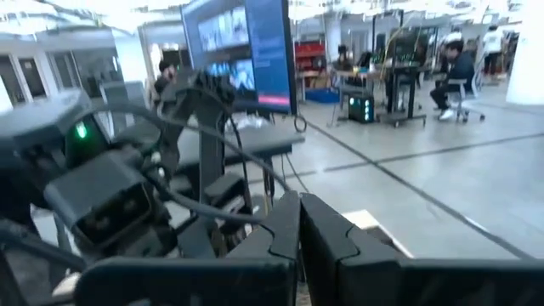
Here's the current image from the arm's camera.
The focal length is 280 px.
Which is further into the scene, point [147, 61] or point [466, 242]? Answer: Point [147, 61] is deeper.
Which is further into the scene, point [441, 129] or point [286, 130]? Answer: Point [441, 129] is deeper.
Which is further into the scene, point [155, 26] or point [79, 115]? Answer: Point [155, 26] is deeper.
Let me know the depth of point [280, 54]. Round it. Answer: Point [280, 54] sits about 0.8 metres away.
What's the straight distance from point [280, 54] over to point [147, 61]? Round it. Answer: Best guess: 4.7 metres.
dist point [466, 242] to point [286, 130]? Round it. Answer: My estimate is 1.6 metres.
Point [79, 115] to point [155, 26], how far? Round it. Answer: About 5.3 metres, straight-line.
